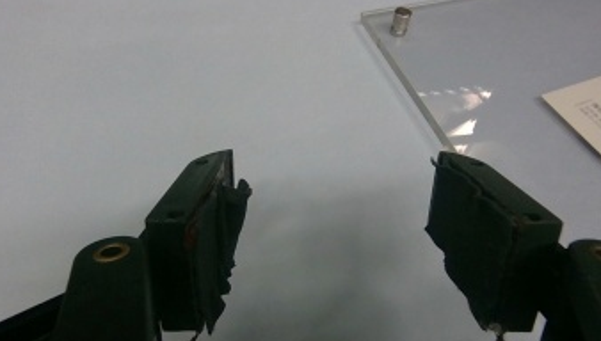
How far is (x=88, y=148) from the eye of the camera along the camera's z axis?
5.93 inches

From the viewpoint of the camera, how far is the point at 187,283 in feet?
0.217

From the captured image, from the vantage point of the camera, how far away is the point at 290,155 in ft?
0.492

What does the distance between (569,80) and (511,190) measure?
0.132 meters

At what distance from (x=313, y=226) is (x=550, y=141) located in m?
0.103

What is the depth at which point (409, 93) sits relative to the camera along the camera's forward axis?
0.170 meters

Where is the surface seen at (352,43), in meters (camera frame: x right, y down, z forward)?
(0.026, -0.063, 0.191)

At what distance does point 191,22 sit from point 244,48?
1.45 inches

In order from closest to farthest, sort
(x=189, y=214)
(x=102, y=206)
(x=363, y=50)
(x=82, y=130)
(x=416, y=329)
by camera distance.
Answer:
1. (x=189, y=214)
2. (x=416, y=329)
3. (x=102, y=206)
4. (x=82, y=130)
5. (x=363, y=50)

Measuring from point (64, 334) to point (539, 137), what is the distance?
17.0 centimetres

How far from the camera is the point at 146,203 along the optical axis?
137 mm

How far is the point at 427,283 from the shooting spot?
121 mm

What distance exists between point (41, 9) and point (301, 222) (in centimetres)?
18.9

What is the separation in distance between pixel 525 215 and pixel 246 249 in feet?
0.274

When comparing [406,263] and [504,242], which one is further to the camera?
[406,263]

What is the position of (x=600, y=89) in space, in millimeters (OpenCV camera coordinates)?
(134, -36, 172)

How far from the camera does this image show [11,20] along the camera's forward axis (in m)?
0.200

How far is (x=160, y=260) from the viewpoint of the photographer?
66 mm

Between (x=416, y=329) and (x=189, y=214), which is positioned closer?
(x=189, y=214)

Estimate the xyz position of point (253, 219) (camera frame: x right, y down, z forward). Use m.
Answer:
(-0.016, 0.017, 0.134)

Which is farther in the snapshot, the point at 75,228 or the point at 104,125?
the point at 104,125

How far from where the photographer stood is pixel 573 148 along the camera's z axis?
153mm

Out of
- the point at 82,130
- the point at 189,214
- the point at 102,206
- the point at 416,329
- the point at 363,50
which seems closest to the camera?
the point at 189,214
